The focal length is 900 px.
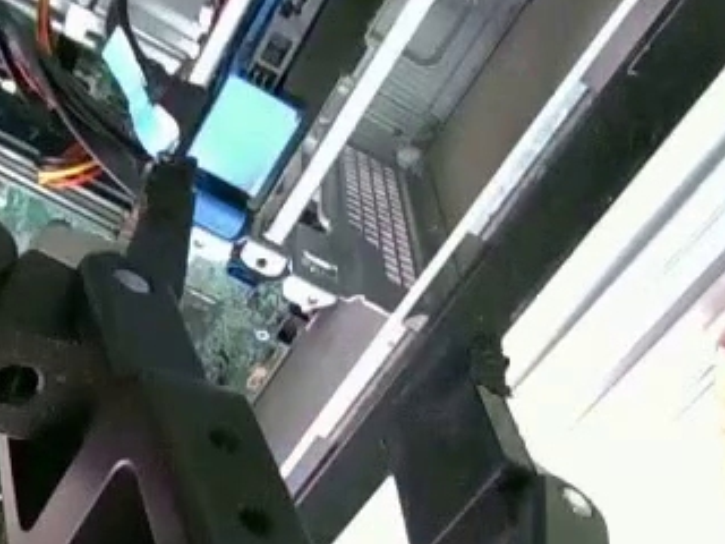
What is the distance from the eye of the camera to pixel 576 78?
0.225m

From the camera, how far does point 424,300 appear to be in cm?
24.6

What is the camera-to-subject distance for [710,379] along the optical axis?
1.534 feet

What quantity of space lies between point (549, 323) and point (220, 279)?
0.522 ft

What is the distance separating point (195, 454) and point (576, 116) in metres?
0.170

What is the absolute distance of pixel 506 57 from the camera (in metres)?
0.359

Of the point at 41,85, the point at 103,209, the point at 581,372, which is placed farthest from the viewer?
the point at 581,372

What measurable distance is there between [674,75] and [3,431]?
176 millimetres

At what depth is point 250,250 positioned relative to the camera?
0.820 feet

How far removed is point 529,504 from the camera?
4.70 inches

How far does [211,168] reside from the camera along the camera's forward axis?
24.2 centimetres

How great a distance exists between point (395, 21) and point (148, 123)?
0.074 meters

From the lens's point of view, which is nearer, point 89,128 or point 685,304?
point 89,128

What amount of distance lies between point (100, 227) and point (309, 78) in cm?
18.7

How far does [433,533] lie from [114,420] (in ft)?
0.185

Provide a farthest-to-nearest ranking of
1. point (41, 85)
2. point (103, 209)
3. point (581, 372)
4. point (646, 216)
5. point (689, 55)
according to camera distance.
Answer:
1. point (581, 372)
2. point (646, 216)
3. point (103, 209)
4. point (41, 85)
5. point (689, 55)

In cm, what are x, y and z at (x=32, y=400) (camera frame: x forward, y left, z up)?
(9.6, 3.7, -1.4)

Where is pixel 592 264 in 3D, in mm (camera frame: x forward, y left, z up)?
(434, -104, 3)

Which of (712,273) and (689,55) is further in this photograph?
(712,273)

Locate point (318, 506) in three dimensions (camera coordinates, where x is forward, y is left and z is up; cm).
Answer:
(27.1, 1.4, -7.2)

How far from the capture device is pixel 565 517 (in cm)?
11.7

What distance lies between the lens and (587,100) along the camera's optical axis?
0.744 ft

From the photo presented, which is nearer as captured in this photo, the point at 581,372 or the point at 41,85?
the point at 41,85
